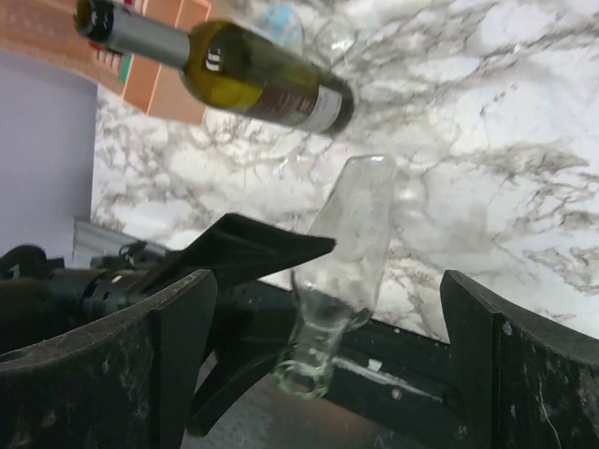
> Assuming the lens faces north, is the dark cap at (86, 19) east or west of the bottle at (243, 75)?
west
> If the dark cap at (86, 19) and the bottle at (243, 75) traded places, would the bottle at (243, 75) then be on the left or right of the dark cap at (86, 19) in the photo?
left
